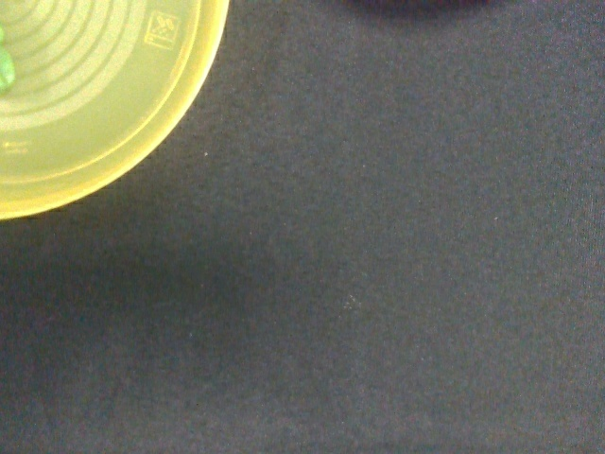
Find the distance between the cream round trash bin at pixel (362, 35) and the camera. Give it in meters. cream round trash bin not found
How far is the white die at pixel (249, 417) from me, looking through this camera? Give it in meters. not visible
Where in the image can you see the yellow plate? (86, 95)
